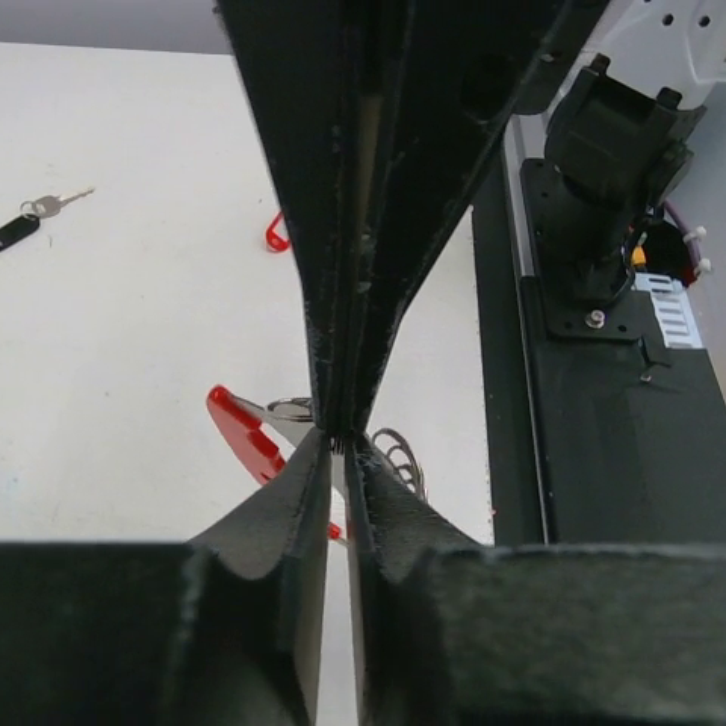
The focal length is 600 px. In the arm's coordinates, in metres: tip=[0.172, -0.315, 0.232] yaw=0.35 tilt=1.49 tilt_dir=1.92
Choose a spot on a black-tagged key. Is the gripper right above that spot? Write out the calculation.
Black-tagged key: at (24, 226)
Spot straight below the gripper: (335, 440)
Error right in the image ~ -0.254 m
Error up in the image ~ 0.301 m
Image right, in the arm's axes = (cos(yaw), sin(yaw)) = (cos(0.35), sin(0.35)) = (0.939, 0.343)
Image up, in the arm's axes = (-sin(yaw), cos(yaw)) = (-0.343, 0.939)
Move = error right * image right + error up * image up = -0.254 * (0.939, 0.343) + 0.301 * (-0.343, 0.939) = (-0.342, 0.196) m
Goal = tip + move = (0.172, -0.315) + (-0.342, 0.196) = (-0.170, -0.119) m
Distance to move = sqrt((-0.342)**2 + 0.196**2) = 0.394 m
Lined up (within 0.02 m)? 0.394 >= 0.02, so no
